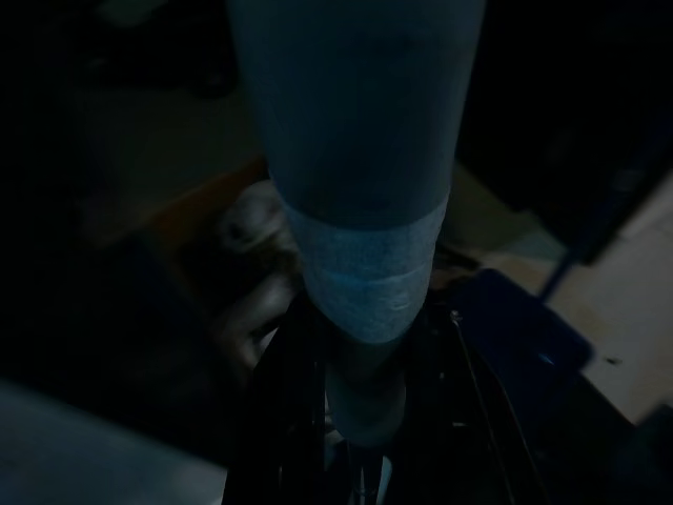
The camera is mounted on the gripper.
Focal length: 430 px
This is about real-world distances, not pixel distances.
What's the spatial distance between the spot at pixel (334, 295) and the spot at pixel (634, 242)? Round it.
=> 105 centimetres
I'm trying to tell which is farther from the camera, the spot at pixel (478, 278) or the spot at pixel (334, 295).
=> the spot at pixel (478, 278)
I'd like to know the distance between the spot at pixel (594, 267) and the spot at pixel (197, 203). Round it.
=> 83 centimetres
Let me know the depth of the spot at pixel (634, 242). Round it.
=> 91 centimetres
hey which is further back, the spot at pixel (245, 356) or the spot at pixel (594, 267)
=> the spot at pixel (594, 267)
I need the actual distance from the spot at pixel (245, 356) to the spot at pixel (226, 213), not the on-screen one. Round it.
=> 27 centimetres
